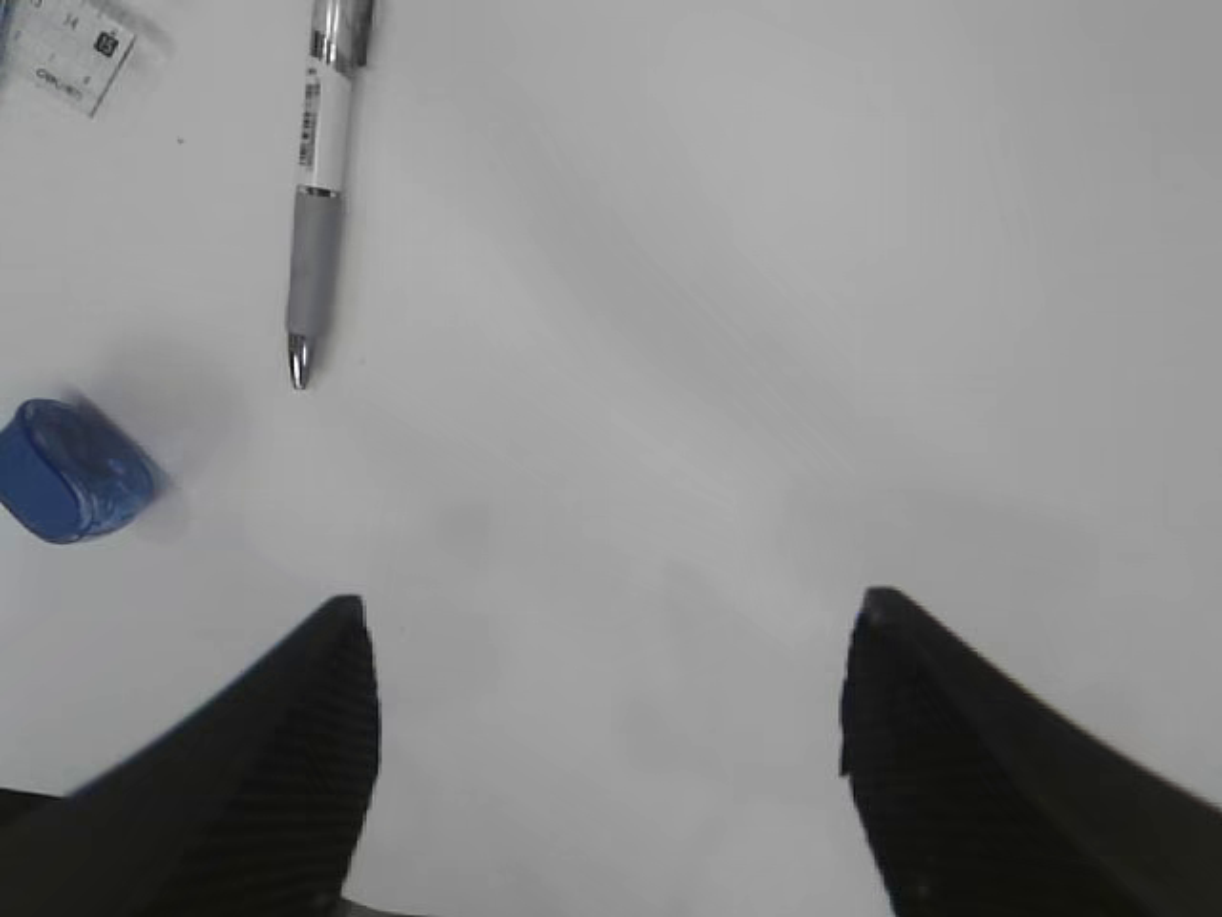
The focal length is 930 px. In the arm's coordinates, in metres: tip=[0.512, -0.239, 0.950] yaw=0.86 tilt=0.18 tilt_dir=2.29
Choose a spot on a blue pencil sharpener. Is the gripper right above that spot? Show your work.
Blue pencil sharpener: pixel (79, 478)
Where the gripper would land: (582, 373)
Gap right in the image ~ -0.131 m
Gap up in the image ~ -0.020 m
Image right, in the arm's axes = (cos(yaw), sin(yaw)) = (cos(0.86), sin(0.86)) = (0.652, 0.758)
Image up, in the arm's axes = (-sin(yaw), cos(yaw)) = (-0.758, 0.652)
Move = gap right * image right + gap up * image up = -0.131 * (0.652, 0.758) + (-0.020) * (-0.758, 0.652) = (-0.070, -0.112) m
Goal = tip + move = (0.512, -0.239) + (-0.070, -0.112) = (0.442, -0.351) m
Length of the move = sqrt((-0.070)**2 + (-0.112)**2) = 0.132 m
Lined up (within 0.02 m)? 0.132 >= 0.02, so no
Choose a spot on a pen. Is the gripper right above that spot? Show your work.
Pen: pixel (319, 214)
Where the gripper would land: (582, 373)
Gap right in the image ~ -0.071 m
Gap up in the image ~ 0.046 m
Image right, in the arm's axes = (cos(yaw), sin(yaw)) = (cos(0.86), sin(0.86)) = (0.652, 0.758)
Image up, in the arm's axes = (-sin(yaw), cos(yaw)) = (-0.758, 0.652)
Move = gap right * image right + gap up * image up = -0.071 * (0.652, 0.758) + 0.046 * (-0.758, 0.652) = (-0.081, -0.024) m
Goal = tip + move = (0.512, -0.239) + (-0.081, -0.024) = (0.431, -0.263) m
Length of the move = sqrt((-0.081)**2 + (-0.024)**2) = 0.084 m
Lined up (within 0.02 m)? 0.084 >= 0.02, so no
